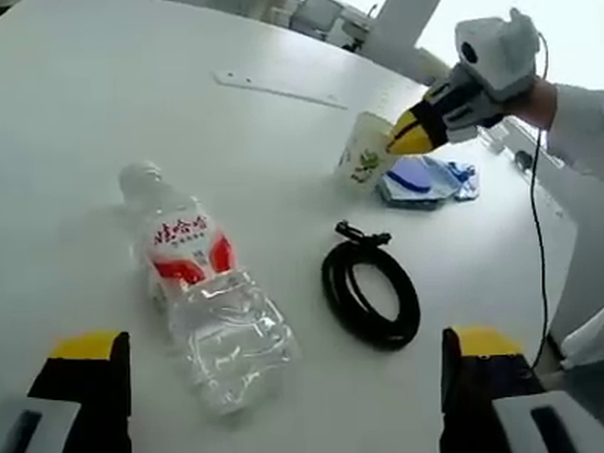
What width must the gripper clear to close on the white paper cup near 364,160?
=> About 59 mm.
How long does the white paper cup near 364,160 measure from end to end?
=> About 88 mm.
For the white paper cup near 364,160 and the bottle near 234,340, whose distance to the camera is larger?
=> The white paper cup.
